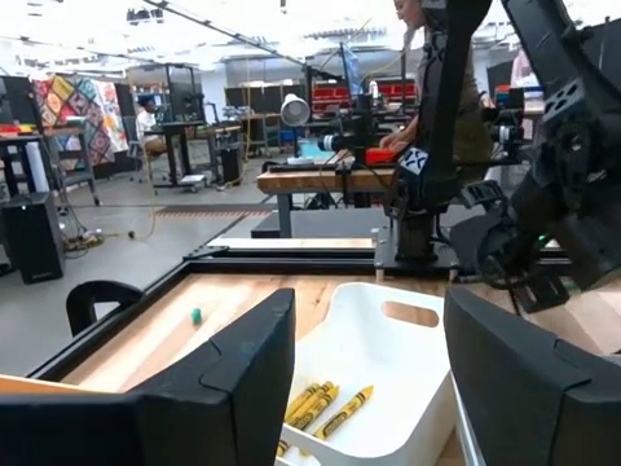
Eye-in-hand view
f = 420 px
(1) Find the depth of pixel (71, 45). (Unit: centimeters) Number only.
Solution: 522.0
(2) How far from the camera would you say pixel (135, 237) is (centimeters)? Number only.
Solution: 400.8
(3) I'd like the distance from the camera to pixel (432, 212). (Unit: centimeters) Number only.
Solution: 60.6
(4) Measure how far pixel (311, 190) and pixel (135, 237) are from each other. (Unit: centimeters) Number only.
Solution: 284.8
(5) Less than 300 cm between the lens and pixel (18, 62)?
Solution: no
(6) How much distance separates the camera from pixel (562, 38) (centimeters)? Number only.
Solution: 37.3
